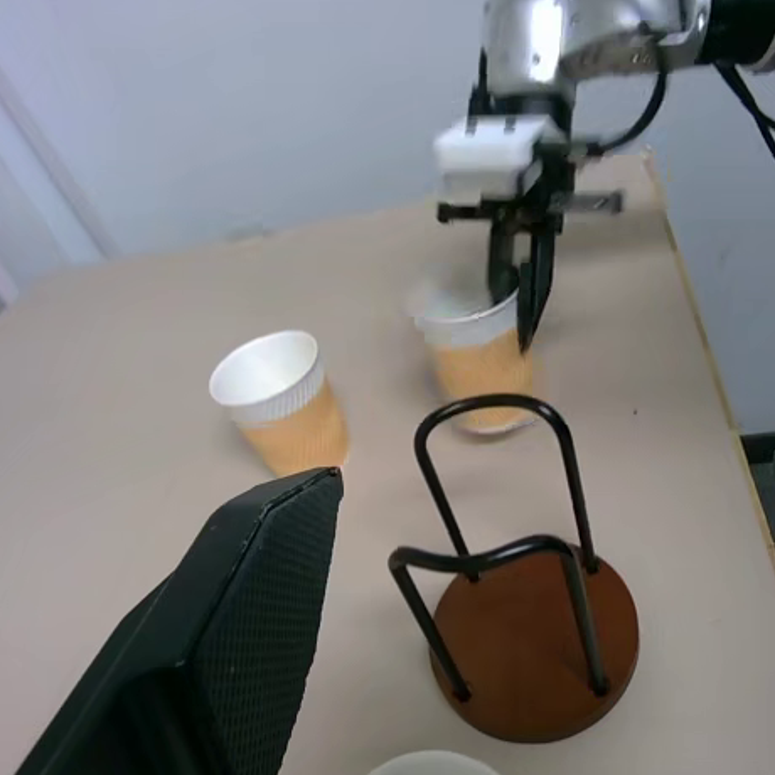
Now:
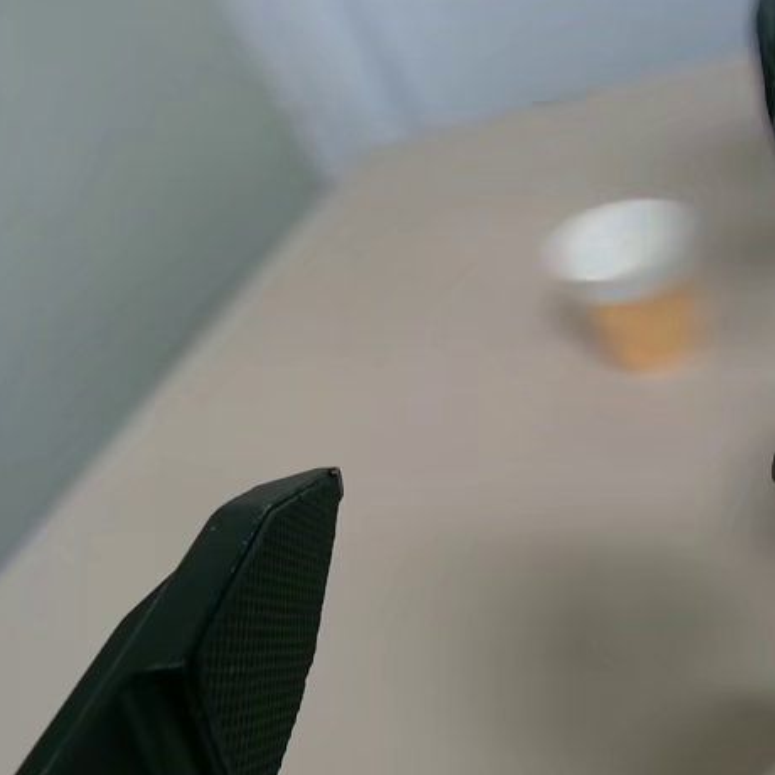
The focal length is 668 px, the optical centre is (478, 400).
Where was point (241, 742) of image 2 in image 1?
on the gripper
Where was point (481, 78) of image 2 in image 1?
[168, 212]
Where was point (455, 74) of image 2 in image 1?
[141, 208]
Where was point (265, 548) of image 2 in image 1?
on the gripper
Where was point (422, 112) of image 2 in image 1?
[108, 241]
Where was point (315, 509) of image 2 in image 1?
on the gripper
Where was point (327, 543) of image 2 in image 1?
on the gripper
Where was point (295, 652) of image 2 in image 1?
on the gripper
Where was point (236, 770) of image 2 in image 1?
on the gripper
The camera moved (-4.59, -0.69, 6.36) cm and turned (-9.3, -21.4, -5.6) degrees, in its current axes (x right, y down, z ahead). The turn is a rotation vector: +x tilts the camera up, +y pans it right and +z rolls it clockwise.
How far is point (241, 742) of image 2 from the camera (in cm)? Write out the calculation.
Match in image 1: it moves with the camera, so can't triangulate
Estimated depth ~ 6.5 cm
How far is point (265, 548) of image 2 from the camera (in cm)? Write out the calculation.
Match in image 1: it moves with the camera, so can't triangulate
Estimated depth ~ 7.3 cm
